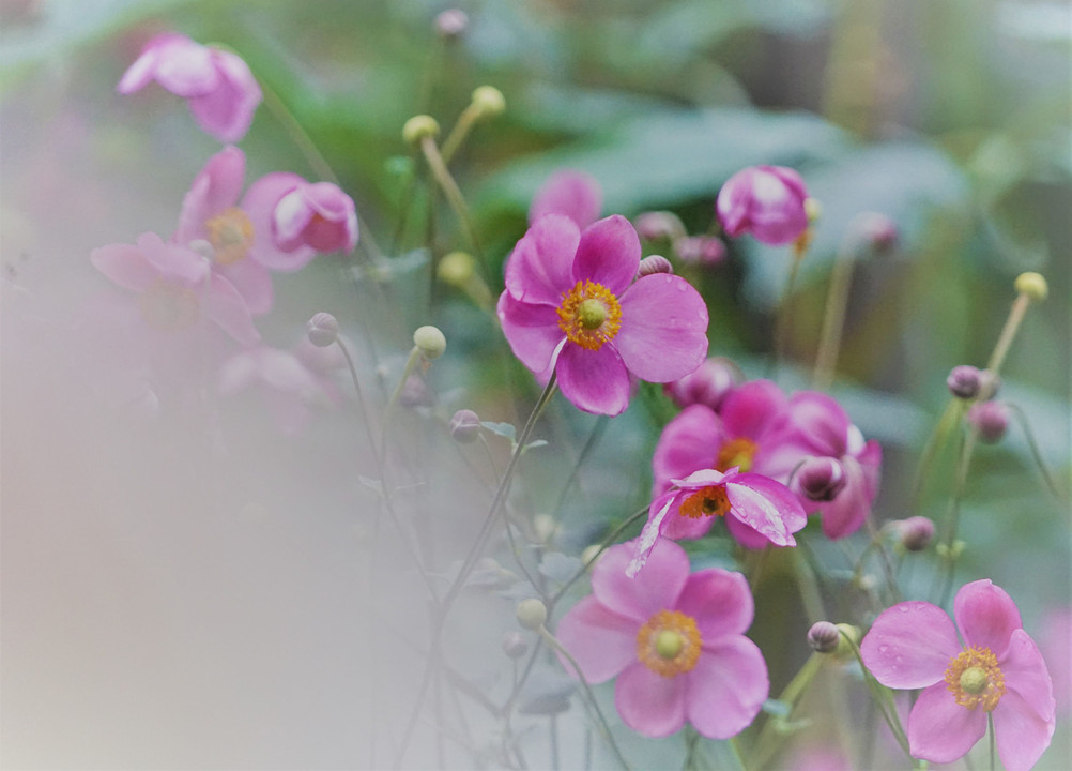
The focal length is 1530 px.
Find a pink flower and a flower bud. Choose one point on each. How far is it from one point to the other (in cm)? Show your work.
Pink flower: pixel (670, 644), depth ≈ 42.5 cm
Flower bud: pixel (705, 383), depth ≈ 45.1 cm
Gap in the image plane ≈ 7.3 cm
Depth gap = 45.1 − 42.5 = 2.6 cm
Distance = √(gap in the image plane² + depth gap²) = √(7.3² + 2.6²) = 7.7 cm
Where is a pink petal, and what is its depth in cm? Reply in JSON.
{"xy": [662, 328], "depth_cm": 39.6}
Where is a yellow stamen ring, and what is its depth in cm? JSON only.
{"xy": [590, 314], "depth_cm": 39.0}
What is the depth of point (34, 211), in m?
0.48
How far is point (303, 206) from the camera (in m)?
0.43
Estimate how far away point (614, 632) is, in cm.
43.1
